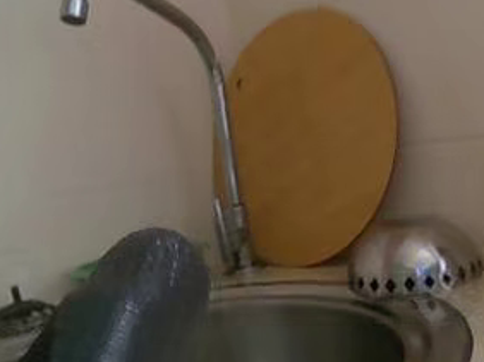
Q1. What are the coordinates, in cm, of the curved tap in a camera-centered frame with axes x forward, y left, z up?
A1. [80.9, 11.8, 8.7]

